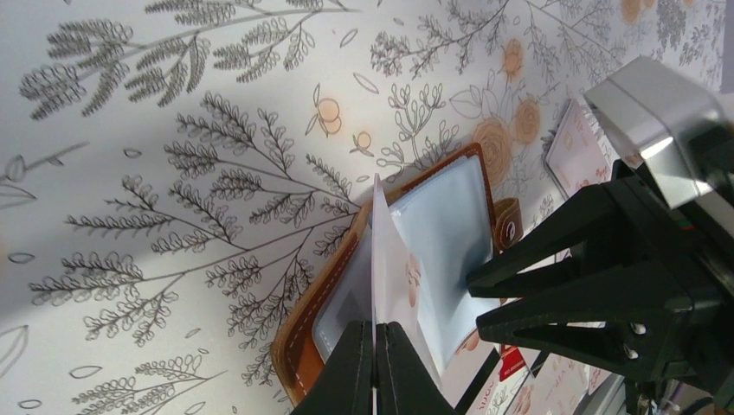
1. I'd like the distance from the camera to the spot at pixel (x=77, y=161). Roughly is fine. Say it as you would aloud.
Ten centimetres.
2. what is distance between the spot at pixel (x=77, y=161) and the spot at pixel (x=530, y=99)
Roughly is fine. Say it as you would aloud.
Twenty-three centimetres.
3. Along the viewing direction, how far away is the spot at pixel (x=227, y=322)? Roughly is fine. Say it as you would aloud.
Thirteen centimetres.
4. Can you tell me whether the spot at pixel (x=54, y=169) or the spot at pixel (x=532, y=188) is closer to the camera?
The spot at pixel (x=54, y=169).
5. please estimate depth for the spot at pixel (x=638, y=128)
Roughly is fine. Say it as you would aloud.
Twelve centimetres.
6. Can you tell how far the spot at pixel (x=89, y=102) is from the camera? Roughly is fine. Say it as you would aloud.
Ten centimetres.
